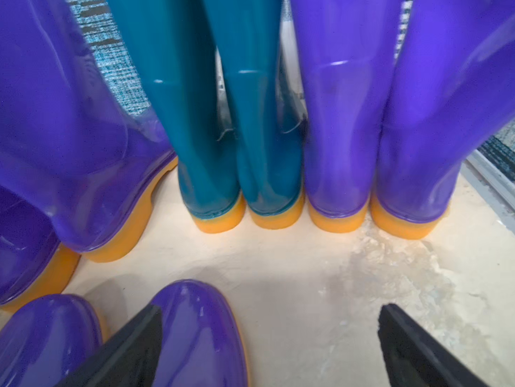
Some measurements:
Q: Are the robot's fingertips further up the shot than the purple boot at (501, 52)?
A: No.
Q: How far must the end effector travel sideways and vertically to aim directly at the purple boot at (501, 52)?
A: Right by 10.8 cm, up by 9.1 cm.
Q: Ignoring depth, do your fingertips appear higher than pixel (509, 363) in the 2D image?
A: Yes.
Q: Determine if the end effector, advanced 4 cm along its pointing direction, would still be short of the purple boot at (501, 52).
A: Yes.
